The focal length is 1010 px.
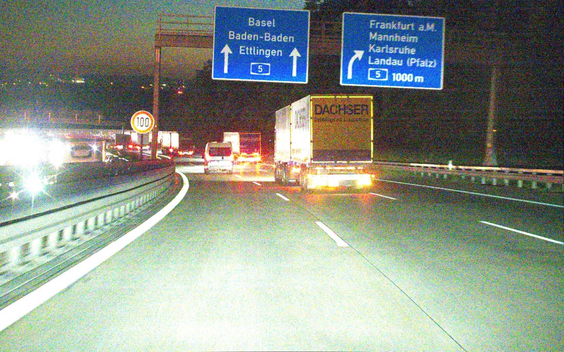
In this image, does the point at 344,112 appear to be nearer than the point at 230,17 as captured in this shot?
Yes

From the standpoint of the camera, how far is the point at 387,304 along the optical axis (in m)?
10.3

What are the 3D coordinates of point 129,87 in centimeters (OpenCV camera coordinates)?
(-486, -272, 3250)

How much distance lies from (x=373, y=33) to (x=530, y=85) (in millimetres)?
15776

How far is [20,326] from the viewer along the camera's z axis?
917cm

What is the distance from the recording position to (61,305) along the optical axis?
10383 millimetres

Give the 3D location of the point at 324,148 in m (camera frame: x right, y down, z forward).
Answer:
(1.69, -0.91, 38.73)

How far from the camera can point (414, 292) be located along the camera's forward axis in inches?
447

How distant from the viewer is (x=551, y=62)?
67.4 m

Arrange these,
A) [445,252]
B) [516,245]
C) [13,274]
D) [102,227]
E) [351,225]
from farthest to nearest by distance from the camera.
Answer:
[351,225], [102,227], [516,245], [445,252], [13,274]

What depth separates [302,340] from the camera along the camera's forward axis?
8.47 metres

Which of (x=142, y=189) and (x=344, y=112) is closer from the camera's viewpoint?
(x=142, y=189)

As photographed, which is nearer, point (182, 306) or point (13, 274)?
point (182, 306)

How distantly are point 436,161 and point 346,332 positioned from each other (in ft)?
216

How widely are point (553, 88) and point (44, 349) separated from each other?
57.0 metres

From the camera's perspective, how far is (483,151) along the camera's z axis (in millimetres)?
65623

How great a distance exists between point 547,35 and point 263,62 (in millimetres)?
20609

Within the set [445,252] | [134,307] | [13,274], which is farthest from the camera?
[445,252]

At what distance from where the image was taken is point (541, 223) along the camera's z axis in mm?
22168

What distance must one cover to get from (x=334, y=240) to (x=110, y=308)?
8.47 m

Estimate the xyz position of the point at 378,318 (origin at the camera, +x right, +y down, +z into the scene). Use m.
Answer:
(0.93, 1.37, 9.51)

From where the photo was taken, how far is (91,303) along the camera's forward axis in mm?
10454

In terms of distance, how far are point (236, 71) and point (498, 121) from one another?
15.3 metres
